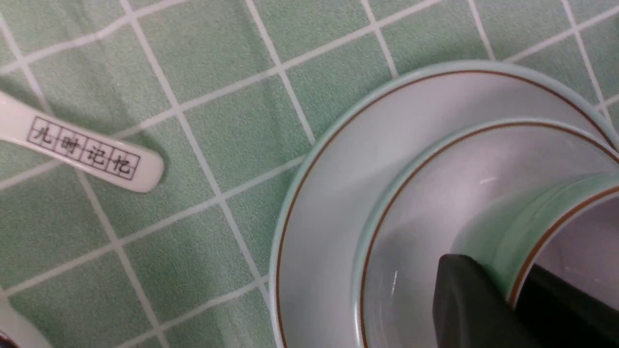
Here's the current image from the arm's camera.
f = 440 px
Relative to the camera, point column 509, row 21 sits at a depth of 20.4 centimetres.
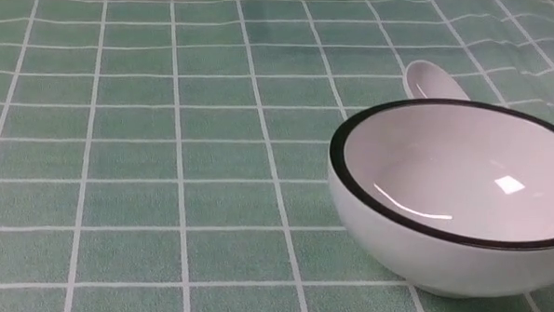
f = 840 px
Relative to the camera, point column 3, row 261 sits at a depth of 35.1 centimetres.
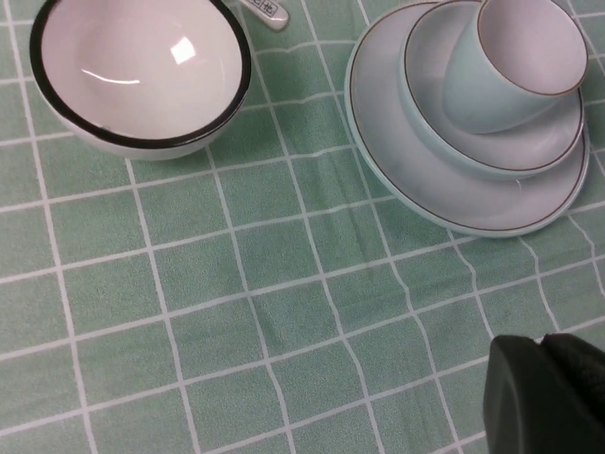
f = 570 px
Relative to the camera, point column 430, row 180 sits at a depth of 36.9 centimetres.
